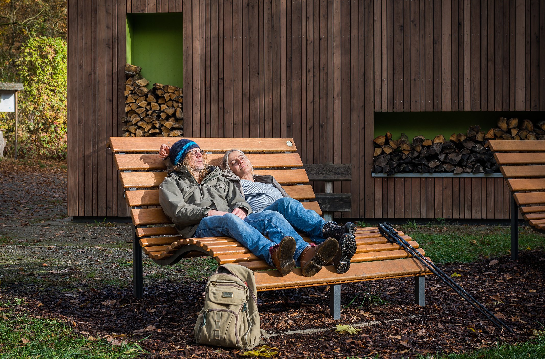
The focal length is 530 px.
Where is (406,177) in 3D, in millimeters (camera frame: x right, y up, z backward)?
(2063, 34, -8183)

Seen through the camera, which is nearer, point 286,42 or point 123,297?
point 123,297

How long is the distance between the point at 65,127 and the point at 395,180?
14621 millimetres

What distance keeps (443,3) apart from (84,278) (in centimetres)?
645

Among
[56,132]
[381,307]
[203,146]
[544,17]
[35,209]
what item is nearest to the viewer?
[381,307]

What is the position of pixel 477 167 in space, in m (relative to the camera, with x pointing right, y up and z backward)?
(3.10, 0.18, -8.07)

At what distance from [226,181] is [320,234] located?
1.01 m

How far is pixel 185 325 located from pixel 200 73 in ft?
18.3

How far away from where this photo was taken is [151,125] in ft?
27.7

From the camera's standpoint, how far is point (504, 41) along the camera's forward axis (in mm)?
8038

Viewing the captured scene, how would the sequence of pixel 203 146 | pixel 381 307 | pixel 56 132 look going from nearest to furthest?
pixel 381 307 < pixel 203 146 < pixel 56 132

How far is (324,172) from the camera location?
7937 millimetres

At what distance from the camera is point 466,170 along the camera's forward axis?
8.13 meters

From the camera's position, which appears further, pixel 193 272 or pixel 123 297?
pixel 193 272

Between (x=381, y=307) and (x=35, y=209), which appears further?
(x=35, y=209)

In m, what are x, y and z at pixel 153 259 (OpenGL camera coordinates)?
(-0.83, -0.56, -3.71)

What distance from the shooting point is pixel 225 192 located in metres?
4.33

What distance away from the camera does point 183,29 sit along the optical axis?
8.25m

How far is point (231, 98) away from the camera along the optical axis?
27.2 feet

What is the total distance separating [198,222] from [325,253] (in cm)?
114

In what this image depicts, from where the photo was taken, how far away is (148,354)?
9.42ft

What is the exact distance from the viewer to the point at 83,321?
3.50 m

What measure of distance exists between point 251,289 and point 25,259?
11.4 feet
